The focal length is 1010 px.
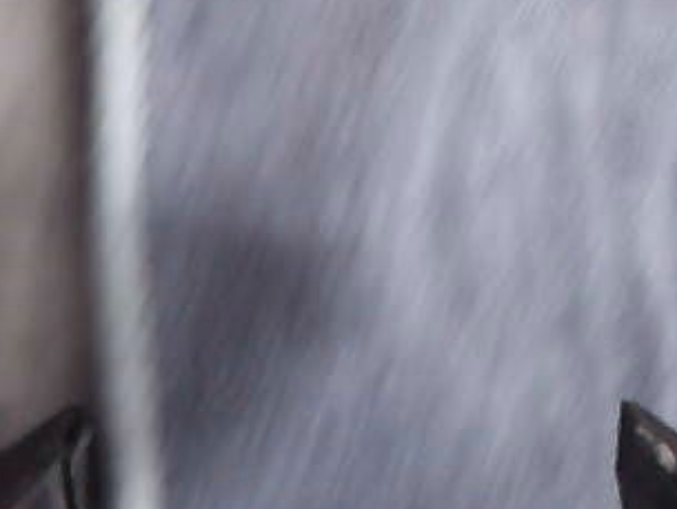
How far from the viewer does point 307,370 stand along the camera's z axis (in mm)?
156

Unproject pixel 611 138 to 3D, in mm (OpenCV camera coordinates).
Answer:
(62, -26, 226)

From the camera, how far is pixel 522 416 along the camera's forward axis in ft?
0.649

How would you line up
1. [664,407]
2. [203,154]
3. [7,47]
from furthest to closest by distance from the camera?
[664,407]
[203,154]
[7,47]

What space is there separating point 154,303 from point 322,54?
50 millimetres

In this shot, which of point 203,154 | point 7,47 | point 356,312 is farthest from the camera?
point 356,312

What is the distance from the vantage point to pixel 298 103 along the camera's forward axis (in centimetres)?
15.5

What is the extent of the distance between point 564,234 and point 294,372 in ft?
0.266

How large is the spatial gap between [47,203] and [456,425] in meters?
0.089

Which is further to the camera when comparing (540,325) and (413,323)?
(540,325)

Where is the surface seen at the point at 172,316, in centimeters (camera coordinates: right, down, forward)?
(-2.3, 0.8, 13.8)

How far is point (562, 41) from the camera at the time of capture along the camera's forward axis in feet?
0.692

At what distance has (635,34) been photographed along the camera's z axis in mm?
235

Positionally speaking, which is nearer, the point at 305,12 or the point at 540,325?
the point at 305,12

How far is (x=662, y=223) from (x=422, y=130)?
0.093 metres

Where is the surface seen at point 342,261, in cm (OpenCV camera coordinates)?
(0.1, 0.1, 16.2)

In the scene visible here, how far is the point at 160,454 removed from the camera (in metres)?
0.136

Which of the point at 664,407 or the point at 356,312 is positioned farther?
the point at 664,407

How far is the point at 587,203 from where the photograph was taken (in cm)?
21.7

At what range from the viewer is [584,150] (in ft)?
0.710

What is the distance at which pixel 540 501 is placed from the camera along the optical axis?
0.659ft

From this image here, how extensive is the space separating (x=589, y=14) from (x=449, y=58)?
5.3 centimetres

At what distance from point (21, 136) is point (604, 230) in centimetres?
14.0
